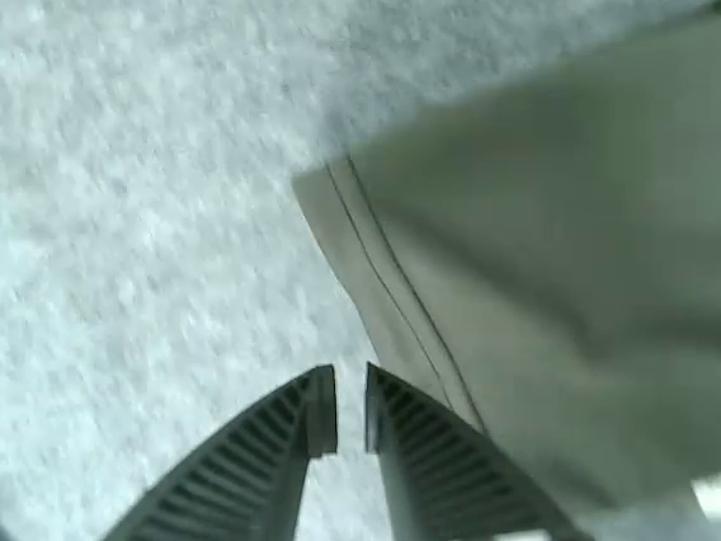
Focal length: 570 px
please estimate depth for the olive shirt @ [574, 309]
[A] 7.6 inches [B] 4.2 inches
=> A
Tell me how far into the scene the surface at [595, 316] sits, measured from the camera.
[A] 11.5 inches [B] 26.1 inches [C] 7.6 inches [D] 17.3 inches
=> C
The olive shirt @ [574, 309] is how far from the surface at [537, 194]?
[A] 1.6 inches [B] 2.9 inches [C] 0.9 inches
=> A
